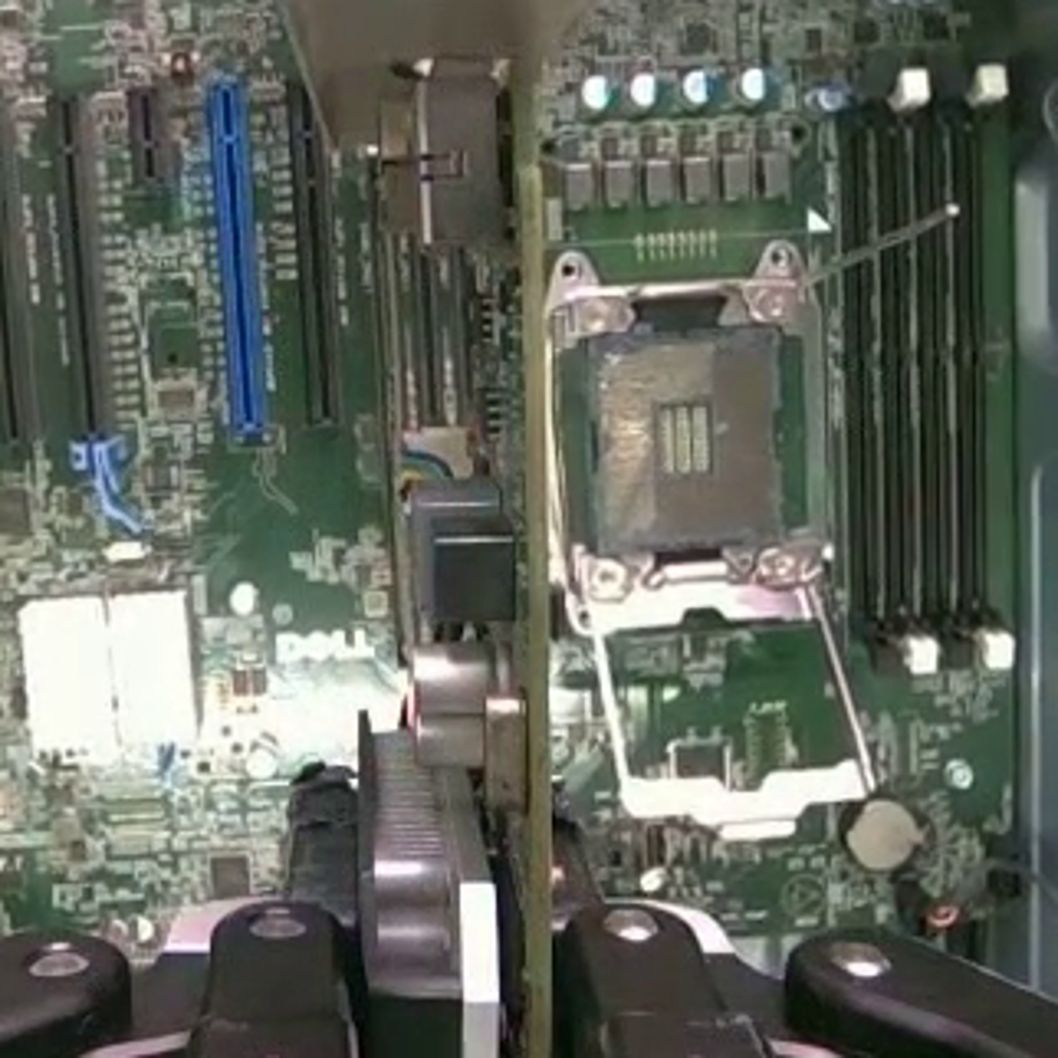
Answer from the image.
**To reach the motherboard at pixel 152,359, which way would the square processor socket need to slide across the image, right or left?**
left

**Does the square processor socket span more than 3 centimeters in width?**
yes

